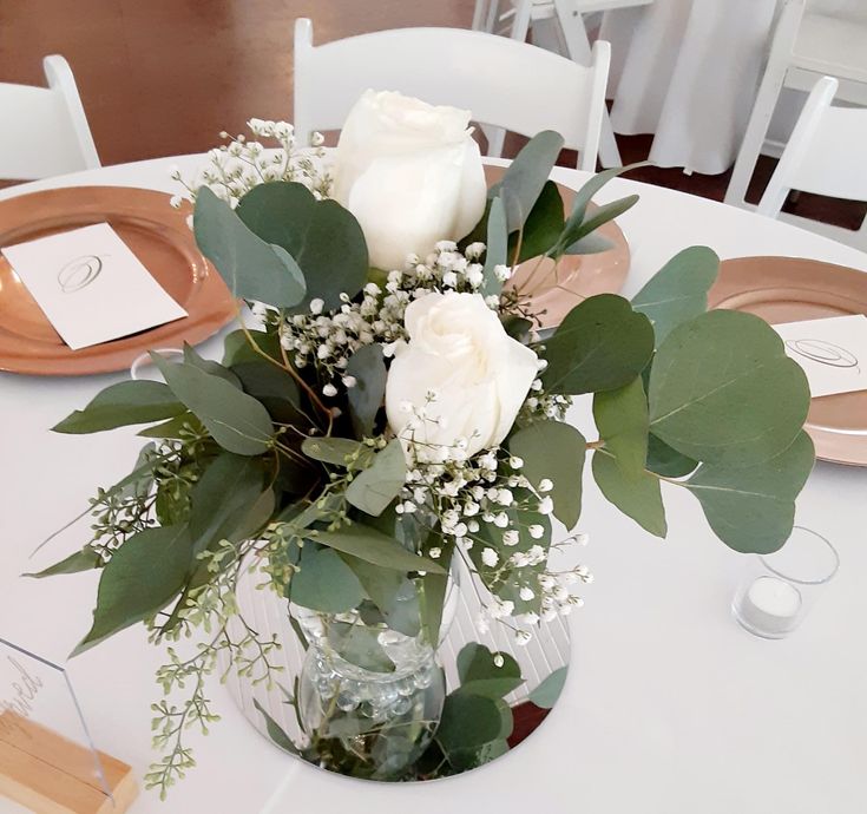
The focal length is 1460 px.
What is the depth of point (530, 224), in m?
0.841
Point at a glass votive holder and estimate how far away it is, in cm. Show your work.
Location: (785, 584)
Opposite edges: (744, 629), (825, 538)
Apparent size = sqrt((825 - 744)^2 + (629 - 538)^2) = 122 px
Physical size: about 8.4 cm
Depth = focal length * physical size / apparent size = 1460 * 8.4 / 122 = 100.5 cm
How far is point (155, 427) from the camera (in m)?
0.797
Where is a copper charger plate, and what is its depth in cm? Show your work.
Location: (570, 269)
Opposite edges: (485, 176), (616, 293)
Apparent size = sqrt((616 - 485)^2 + (293 - 176)^2) = 176 px
Physical size: about 14.8 cm
Depth = focal length * physical size / apparent size = 1460 * 14.8 / 176 = 122.8 cm
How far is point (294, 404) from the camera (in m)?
0.805
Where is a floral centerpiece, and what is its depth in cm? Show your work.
Location: (412, 434)
Opposite edges: (81, 641), (707, 251)
Apparent size = sqrt((707 - 81)^2 + (641 - 251)^2) = 738 px
Physical size: about 39.3 cm
Depth = focal length * physical size / apparent size = 1460 * 39.3 / 738 = 77.7 cm
